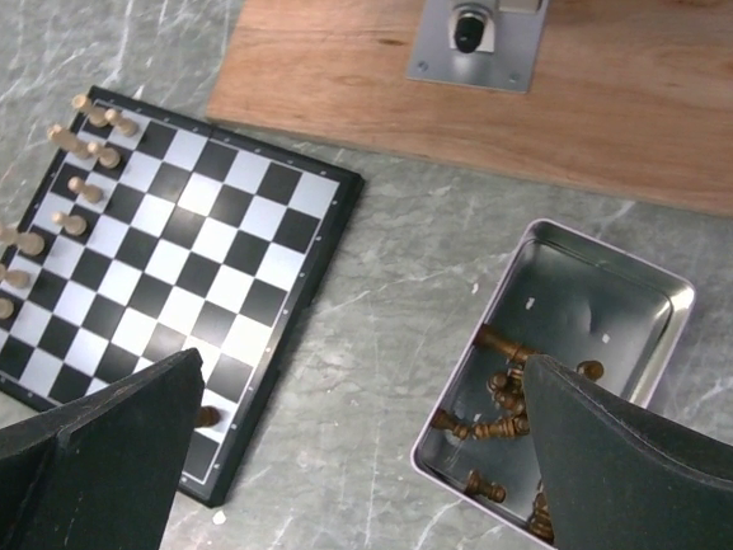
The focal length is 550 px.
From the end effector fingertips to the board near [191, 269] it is 13.4 inches.
